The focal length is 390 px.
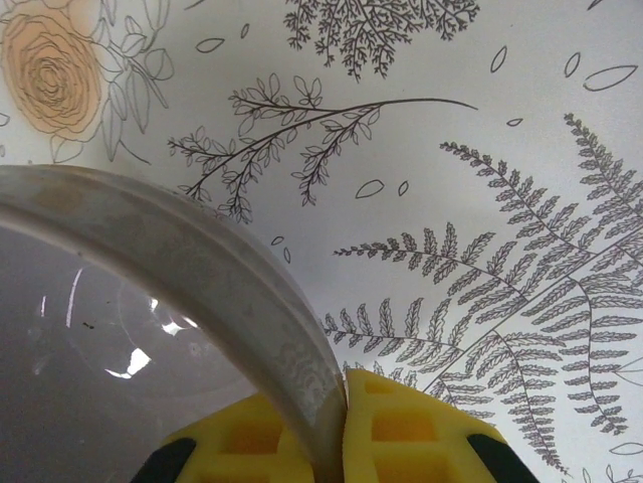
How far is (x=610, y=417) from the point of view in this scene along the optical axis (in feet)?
0.37

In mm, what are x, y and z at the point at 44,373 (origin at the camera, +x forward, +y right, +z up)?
(115, -83, -39)

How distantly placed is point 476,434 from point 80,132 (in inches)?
5.64

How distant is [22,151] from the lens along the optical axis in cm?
14.0

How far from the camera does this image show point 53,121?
0.13 meters

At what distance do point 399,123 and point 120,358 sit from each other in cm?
11.1

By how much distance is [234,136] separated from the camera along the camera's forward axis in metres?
0.12

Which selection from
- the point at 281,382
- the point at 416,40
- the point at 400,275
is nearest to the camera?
the point at 281,382

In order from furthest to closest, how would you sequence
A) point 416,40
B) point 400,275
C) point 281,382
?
point 400,275
point 416,40
point 281,382

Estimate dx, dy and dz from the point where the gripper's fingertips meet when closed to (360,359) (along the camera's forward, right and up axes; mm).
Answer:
(38, 11, -4)

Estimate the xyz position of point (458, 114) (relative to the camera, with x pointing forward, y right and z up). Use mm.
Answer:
(97, 33, 31)

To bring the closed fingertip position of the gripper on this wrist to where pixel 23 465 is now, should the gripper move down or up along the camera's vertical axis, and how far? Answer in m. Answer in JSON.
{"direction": "down", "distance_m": 0.028}

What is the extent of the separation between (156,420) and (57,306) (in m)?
0.05

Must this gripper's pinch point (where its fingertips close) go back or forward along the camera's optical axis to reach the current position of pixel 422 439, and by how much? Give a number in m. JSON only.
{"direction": "back", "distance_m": 0.025}

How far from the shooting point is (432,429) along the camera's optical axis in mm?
65

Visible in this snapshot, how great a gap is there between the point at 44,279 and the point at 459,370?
0.12 m

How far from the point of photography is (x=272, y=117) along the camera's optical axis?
4.35 inches

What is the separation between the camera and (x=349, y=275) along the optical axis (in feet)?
0.40

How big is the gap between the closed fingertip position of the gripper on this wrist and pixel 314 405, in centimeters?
2.8

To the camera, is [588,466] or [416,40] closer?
[416,40]

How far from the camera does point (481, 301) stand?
112 mm

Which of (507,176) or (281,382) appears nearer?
(281,382)

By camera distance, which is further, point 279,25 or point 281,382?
point 279,25

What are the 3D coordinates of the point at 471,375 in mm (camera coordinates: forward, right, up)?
(122, 46, -42)

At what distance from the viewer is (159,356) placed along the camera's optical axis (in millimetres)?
126

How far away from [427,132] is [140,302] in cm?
9.8
